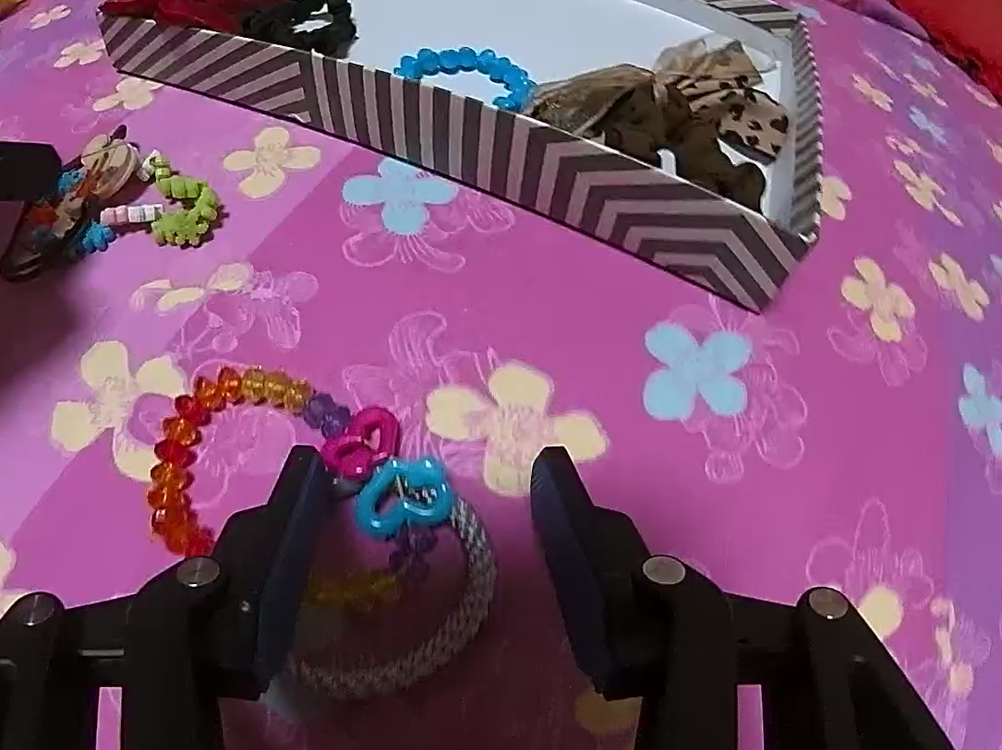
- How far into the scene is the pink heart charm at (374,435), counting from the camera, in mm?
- 140mm
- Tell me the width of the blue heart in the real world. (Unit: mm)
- 15mm
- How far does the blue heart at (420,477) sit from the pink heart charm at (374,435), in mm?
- 19mm
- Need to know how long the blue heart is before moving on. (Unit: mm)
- 22mm
